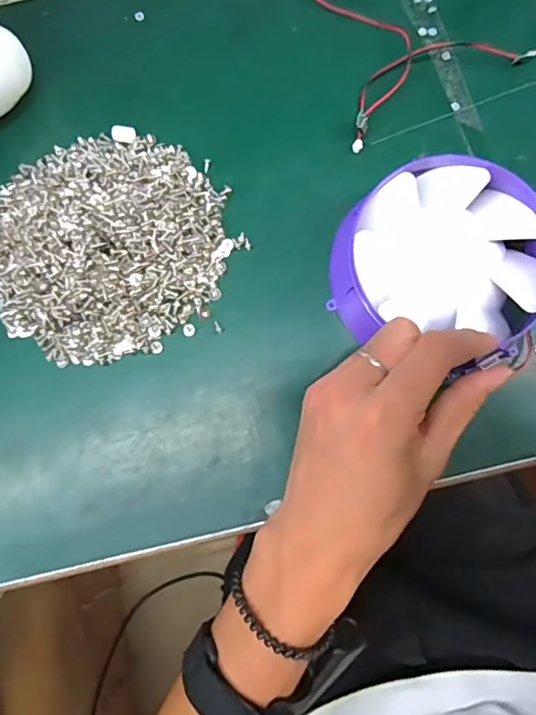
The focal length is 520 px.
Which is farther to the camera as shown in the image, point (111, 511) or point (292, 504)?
point (111, 511)

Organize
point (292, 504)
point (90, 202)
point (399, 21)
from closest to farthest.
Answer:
1. point (292, 504)
2. point (90, 202)
3. point (399, 21)

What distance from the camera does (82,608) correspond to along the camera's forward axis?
69.5 cm

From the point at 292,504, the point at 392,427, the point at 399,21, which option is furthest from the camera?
the point at 399,21

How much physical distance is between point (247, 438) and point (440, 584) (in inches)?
8.12

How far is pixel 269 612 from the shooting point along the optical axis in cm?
27.9

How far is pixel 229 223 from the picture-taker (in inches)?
13.28

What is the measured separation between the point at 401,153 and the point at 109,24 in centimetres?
22.8

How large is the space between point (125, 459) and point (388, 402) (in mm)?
169

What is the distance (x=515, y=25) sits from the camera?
351mm

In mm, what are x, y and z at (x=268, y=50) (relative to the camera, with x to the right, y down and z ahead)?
(0, -215, 348)

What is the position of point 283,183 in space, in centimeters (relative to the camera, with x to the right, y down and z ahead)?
(1.0, -11.5, 33.8)

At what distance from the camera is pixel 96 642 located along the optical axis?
699mm

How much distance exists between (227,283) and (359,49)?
187 mm

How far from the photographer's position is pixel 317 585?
10.66 inches

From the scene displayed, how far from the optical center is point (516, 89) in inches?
13.46

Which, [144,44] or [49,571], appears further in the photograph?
[144,44]

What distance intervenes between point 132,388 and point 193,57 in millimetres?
235

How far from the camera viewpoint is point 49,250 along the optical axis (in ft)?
1.042

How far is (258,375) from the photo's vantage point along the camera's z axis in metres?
0.323

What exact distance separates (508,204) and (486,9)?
0.170m

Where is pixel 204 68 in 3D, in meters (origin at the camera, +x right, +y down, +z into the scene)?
(-0.045, -0.204, 0.352)

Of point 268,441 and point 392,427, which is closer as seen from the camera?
point 392,427
